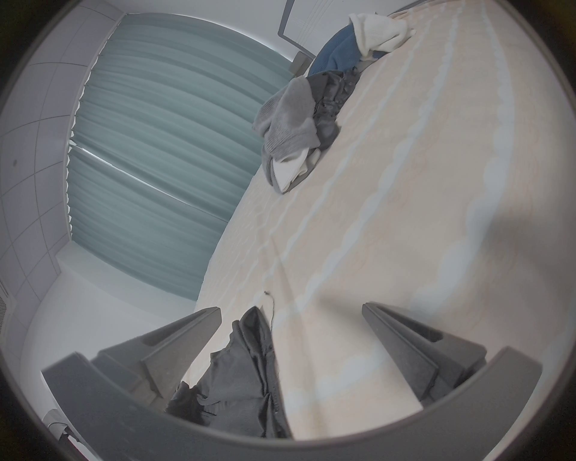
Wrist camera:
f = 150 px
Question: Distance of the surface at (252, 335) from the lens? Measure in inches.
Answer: Relative to the camera, the surface at (252, 335) sits at a depth of 6.5 in.

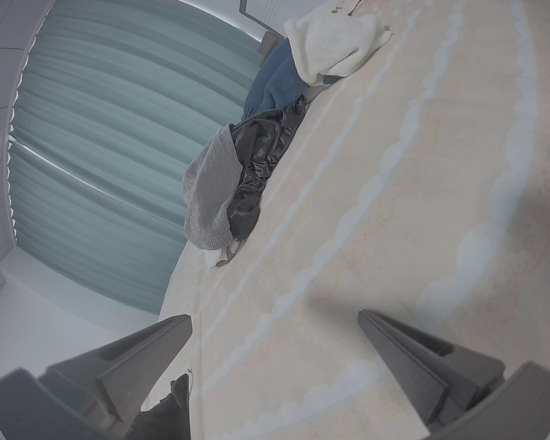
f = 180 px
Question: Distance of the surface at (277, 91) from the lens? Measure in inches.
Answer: Relative to the camera, the surface at (277, 91) sits at a depth of 11.1 in.

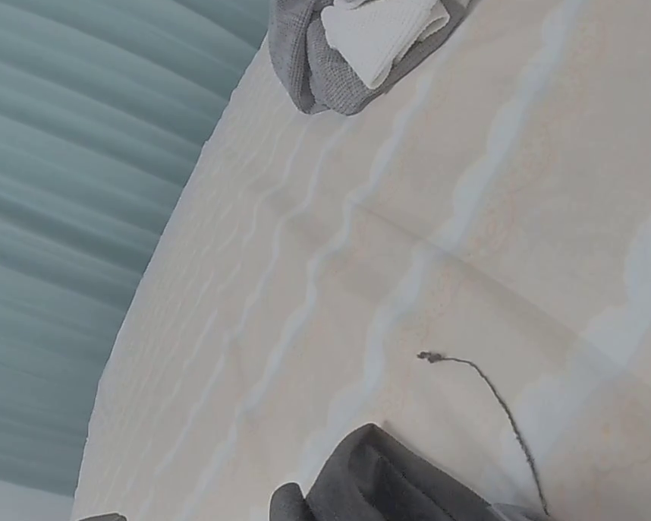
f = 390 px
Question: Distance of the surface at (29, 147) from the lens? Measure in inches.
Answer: Relative to the camera, the surface at (29, 147) sits at a depth of 46.9 in.

